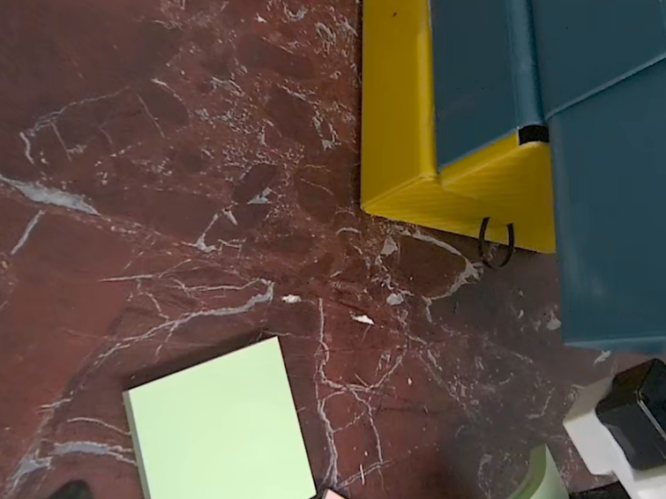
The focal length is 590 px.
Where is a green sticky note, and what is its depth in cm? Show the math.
Pixel: (217, 435)
Edges: (140, 478), (302, 438)
Span in pixels = √((302 - 140)² + (478 - 438)²) = 167 px
Physical span ≈ 7.8 cm
Distance from the camera = focal length · physical span / span in pixels = 590 · 7.8 / 167 = 27.6 cm
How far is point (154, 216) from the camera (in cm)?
30.7
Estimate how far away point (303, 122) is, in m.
0.38
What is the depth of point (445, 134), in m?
0.32
